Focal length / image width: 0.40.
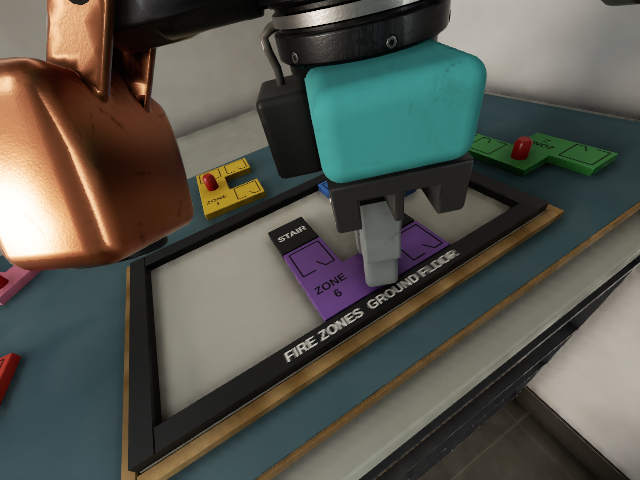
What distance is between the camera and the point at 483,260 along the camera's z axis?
0.193 m

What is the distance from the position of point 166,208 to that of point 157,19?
2.63 inches

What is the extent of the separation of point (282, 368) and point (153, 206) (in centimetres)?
10.9

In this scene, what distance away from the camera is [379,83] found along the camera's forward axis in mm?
70

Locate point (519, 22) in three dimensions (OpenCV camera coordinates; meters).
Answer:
(0.273, -0.298, 0.375)

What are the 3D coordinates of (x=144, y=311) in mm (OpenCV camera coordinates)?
(-134, 55, 209)

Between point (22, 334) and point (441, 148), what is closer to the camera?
point (441, 148)

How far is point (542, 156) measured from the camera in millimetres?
262

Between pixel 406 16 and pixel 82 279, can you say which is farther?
pixel 82 279

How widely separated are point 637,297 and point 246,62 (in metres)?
0.787

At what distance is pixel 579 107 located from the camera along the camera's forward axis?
0.361 metres

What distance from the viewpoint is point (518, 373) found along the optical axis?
1.458ft

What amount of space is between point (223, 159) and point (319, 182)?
0.763ft

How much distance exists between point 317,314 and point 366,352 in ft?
0.132

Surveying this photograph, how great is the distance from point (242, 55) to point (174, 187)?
0.566 meters

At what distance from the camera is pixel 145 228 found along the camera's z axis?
0.104 metres

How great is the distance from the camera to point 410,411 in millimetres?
153

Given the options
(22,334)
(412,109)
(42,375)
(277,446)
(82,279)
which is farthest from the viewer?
(82,279)

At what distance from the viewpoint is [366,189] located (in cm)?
8.9

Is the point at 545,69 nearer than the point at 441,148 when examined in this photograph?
No

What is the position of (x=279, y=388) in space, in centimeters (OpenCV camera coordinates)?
(-2.3, 8.6, 15.8)

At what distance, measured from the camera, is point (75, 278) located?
27.7 centimetres

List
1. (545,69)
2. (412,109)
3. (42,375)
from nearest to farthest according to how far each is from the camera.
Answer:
1. (412,109)
2. (42,375)
3. (545,69)
